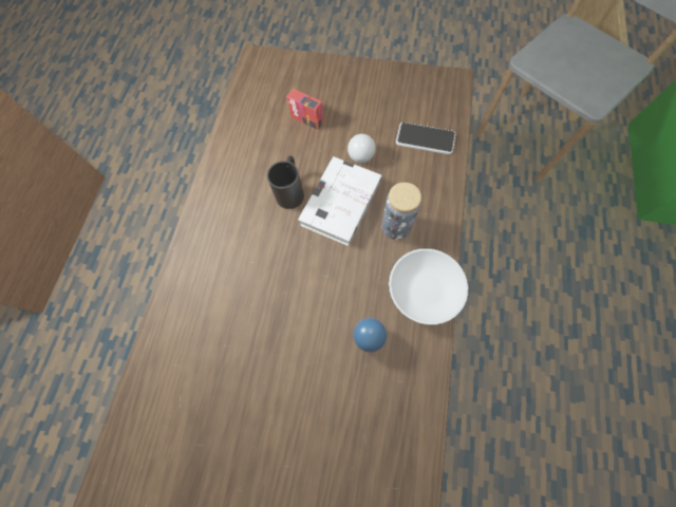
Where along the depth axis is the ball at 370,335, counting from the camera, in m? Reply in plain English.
The ball at 370,335 has a depth from the camera of 0.681 m.
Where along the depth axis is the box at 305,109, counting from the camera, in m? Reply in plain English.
The box at 305,109 has a depth from the camera of 0.878 m.
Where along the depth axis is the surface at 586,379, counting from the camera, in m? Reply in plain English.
The surface at 586,379 has a depth from the camera of 1.486 m.
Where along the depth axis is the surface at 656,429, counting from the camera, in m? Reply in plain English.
The surface at 656,429 has a depth from the camera of 1.416 m.
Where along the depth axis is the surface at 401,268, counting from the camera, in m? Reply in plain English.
The surface at 401,268 has a depth from the camera of 0.773 m.
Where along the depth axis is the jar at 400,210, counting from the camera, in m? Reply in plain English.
The jar at 400,210 has a depth from the camera of 0.682 m.
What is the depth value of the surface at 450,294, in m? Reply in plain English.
In this image, the depth of the surface at 450,294 is roughly 0.760 m.
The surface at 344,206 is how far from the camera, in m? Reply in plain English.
The surface at 344,206 has a depth from the camera of 0.816 m.
